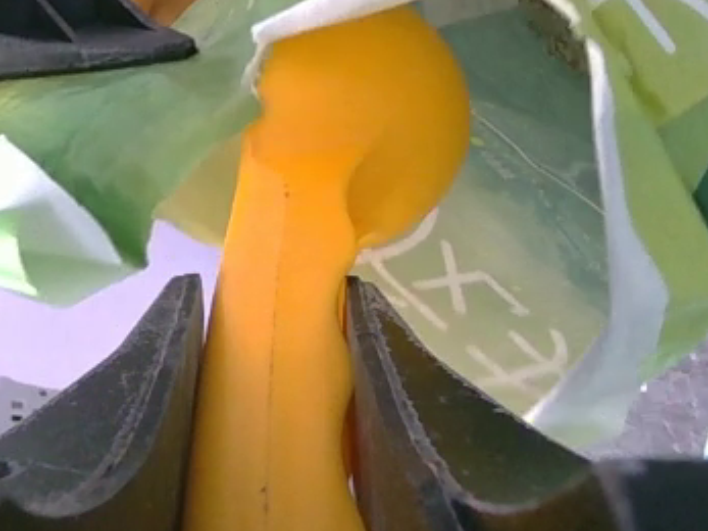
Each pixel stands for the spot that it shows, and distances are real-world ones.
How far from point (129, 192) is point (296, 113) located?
0.04 metres

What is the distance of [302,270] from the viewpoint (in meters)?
0.13

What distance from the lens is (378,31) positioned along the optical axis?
172 millimetres

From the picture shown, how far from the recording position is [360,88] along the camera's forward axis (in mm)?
165

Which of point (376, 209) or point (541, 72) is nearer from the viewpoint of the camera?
point (376, 209)

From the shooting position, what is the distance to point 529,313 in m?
0.19

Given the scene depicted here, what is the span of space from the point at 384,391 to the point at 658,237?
0.07m

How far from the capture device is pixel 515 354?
18.6 centimetres

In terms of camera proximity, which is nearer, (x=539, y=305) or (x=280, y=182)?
(x=280, y=182)

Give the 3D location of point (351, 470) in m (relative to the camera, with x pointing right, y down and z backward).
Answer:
(-0.001, 0.026, -0.115)

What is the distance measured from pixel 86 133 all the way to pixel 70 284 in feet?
0.12

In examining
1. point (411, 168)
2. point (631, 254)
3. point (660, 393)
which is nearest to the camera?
point (631, 254)

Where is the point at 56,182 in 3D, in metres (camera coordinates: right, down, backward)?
(-0.057, -0.016, -0.164)

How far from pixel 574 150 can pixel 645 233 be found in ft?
0.16

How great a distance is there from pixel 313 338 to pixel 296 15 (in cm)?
7.0

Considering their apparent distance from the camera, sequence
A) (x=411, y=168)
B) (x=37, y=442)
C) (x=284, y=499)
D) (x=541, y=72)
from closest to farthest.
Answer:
(x=37, y=442) < (x=284, y=499) < (x=411, y=168) < (x=541, y=72)

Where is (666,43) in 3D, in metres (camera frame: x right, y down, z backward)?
(0.055, -0.039, -0.156)

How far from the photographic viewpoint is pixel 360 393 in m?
0.11

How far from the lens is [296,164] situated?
155 millimetres

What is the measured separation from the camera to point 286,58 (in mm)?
165

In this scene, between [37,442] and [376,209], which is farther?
[376,209]

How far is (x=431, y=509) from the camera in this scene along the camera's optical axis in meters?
0.06
